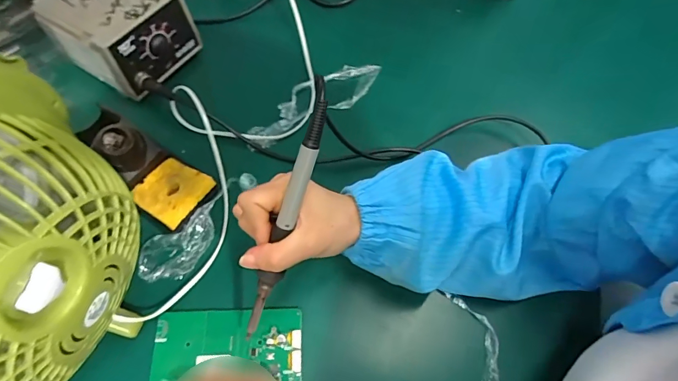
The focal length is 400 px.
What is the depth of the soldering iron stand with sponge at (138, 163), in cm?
41.0
